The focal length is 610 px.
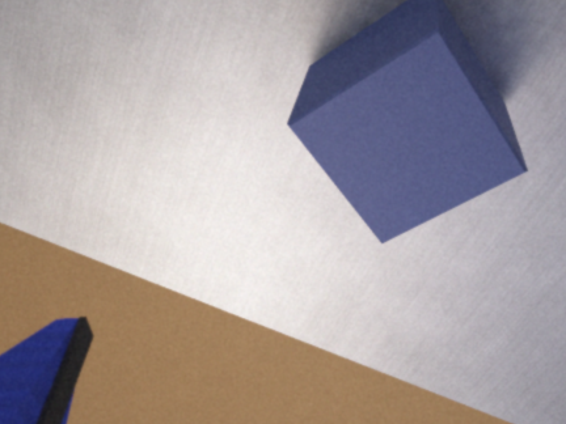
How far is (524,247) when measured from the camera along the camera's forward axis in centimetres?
18.7

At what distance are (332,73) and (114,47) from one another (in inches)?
2.67

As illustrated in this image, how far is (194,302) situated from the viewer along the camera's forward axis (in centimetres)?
134.6

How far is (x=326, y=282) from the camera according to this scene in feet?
0.684

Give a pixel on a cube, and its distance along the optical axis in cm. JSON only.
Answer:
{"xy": [406, 119], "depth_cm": 12.9}

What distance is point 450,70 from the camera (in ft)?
0.399

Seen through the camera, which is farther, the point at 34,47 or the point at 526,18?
the point at 34,47

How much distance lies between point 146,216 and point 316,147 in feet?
0.291

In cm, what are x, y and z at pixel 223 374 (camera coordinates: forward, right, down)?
(146.2, -14.1, 38.8)

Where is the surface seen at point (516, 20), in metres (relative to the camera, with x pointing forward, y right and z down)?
(0.150, 0.060, -0.049)

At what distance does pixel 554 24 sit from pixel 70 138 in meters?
0.144

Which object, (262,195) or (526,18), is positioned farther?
(262,195)

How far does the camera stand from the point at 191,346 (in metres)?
1.424

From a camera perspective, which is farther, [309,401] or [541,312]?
[309,401]

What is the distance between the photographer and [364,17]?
0.157 meters

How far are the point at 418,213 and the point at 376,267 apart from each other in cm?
6.3

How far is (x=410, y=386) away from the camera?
1.381 metres

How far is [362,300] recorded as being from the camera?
0.210 m
